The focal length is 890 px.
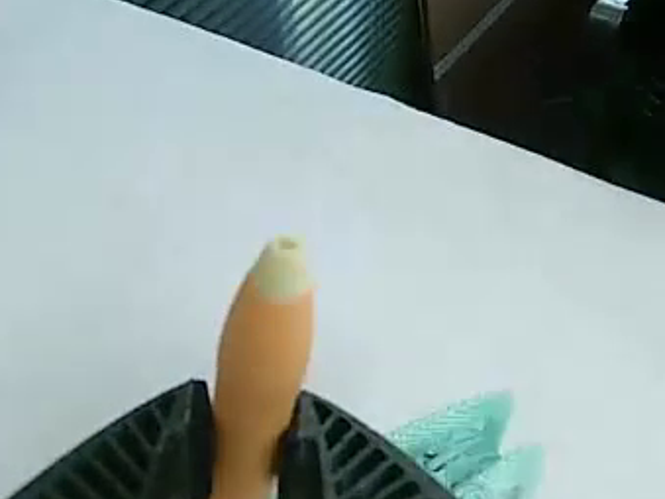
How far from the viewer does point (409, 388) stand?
0.423 metres

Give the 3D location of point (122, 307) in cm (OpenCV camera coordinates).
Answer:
(-11.0, 3.0, 46.0)

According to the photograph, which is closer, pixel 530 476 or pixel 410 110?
pixel 530 476

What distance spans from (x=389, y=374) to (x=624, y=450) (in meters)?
0.107

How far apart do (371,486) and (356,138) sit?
0.427m

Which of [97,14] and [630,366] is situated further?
[97,14]

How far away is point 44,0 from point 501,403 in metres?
0.437

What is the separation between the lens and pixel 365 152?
1.711 ft

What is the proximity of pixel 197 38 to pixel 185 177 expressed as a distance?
0.423 feet

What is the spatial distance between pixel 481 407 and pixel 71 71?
35.0 centimetres

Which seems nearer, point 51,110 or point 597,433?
point 597,433

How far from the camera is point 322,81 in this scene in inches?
22.16

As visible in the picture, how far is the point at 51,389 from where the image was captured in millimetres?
430

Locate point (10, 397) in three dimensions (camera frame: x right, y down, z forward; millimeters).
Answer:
(-159, 73, 428)

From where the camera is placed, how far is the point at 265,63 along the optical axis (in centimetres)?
57.7

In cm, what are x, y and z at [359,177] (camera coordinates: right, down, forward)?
(1.5, -4.1, 50.9)

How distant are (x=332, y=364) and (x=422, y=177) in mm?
131

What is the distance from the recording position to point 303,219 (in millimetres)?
492

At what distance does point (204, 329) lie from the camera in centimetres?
44.9

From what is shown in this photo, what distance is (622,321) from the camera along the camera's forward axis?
442mm

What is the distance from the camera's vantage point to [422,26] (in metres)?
1.180
